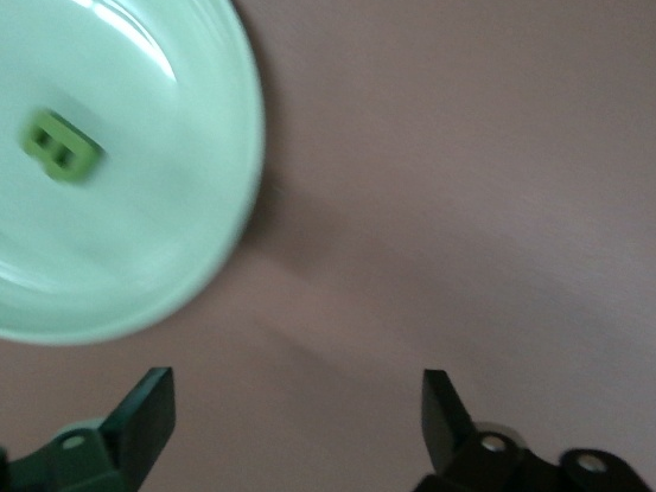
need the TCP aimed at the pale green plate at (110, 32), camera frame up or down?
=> up
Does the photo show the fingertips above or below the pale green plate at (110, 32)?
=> below
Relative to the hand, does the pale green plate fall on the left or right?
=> left
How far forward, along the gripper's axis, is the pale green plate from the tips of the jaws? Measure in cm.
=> 4.8 centimetres
